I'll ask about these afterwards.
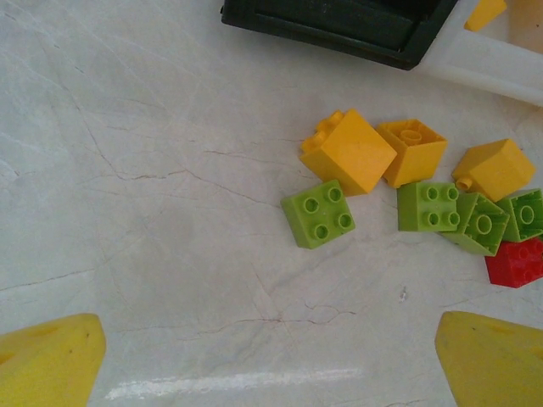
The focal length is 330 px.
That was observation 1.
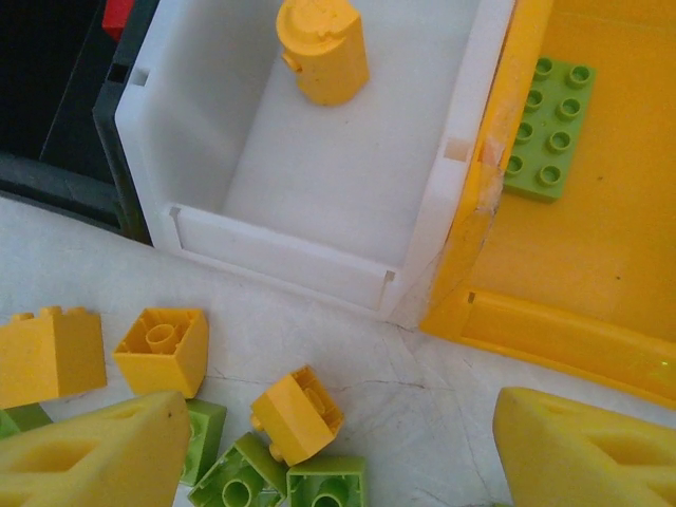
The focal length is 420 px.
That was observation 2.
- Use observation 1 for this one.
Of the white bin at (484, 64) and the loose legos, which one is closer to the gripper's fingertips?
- the loose legos
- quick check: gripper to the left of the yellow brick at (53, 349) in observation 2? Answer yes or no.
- no
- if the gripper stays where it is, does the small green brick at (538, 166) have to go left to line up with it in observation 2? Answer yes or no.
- yes
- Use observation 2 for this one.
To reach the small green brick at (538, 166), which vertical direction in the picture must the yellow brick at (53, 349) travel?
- up
